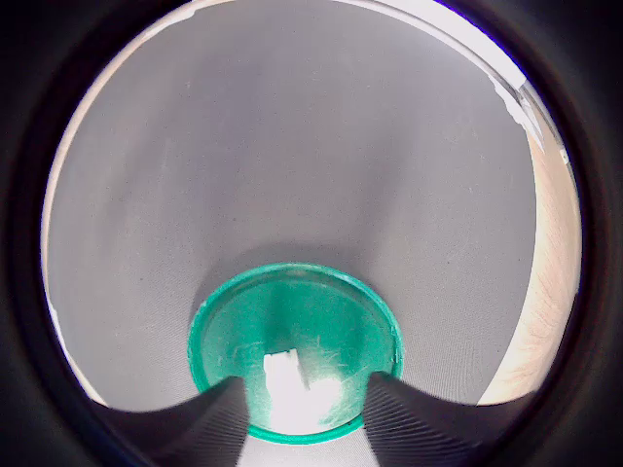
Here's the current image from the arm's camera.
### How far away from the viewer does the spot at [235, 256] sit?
9.7 cm

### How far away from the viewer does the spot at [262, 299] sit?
9.6 cm

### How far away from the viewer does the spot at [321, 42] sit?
10.6 cm

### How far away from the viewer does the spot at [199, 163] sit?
9.8 cm

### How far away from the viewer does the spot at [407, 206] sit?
10.5 cm

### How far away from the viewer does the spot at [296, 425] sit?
9.4 cm

